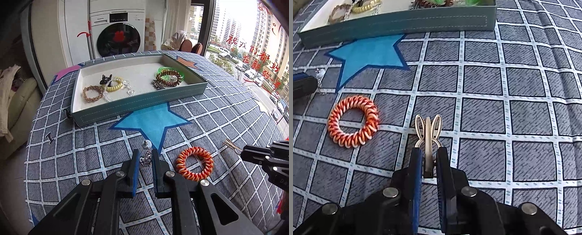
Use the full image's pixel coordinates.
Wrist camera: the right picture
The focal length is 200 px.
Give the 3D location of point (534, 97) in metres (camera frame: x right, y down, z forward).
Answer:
(0.092, -0.017, 0.169)

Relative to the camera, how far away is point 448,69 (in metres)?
0.198

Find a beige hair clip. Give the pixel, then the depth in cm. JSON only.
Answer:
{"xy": [429, 132], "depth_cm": 13.7}

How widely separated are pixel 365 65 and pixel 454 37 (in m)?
0.112

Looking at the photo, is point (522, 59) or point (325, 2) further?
point (325, 2)

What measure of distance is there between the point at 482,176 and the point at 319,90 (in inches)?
8.02

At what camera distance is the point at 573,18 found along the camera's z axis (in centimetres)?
22.7

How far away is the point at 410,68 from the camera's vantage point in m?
0.206

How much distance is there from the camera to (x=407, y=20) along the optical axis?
21.5cm

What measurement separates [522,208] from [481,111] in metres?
0.112

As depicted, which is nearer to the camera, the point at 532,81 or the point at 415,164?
the point at 415,164

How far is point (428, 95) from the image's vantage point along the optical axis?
18.5 cm

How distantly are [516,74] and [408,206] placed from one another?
16.5 cm

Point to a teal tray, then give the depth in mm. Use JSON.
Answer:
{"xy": [400, 23], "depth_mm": 221}

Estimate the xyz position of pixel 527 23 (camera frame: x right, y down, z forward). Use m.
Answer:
(0.123, -0.124, 0.224)

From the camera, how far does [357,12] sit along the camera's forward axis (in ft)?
0.917

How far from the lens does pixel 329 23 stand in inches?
11.26

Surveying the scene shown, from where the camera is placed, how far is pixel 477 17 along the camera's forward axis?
0.206 m

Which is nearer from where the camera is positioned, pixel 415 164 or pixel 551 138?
pixel 415 164
